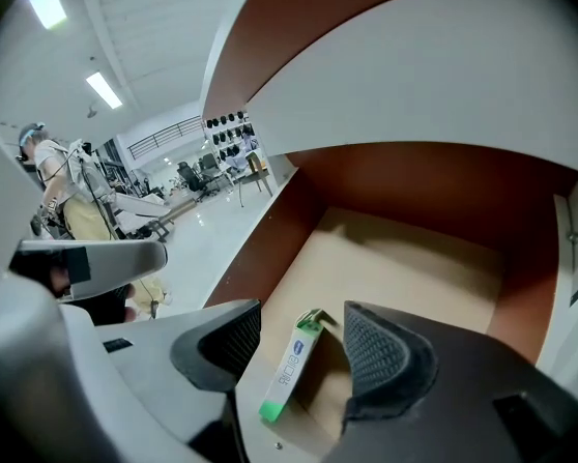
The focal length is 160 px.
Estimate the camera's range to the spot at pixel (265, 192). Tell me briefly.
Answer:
Roughly 241 centimeters.
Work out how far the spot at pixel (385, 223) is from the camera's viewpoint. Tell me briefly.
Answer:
Close to 21 centimeters.
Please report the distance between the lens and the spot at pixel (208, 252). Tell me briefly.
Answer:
Around 151 centimeters.
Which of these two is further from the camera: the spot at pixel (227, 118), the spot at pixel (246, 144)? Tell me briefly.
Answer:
The spot at pixel (227, 118) is the farther one.
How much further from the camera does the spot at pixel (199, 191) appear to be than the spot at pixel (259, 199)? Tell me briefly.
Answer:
That's about 164 centimeters.
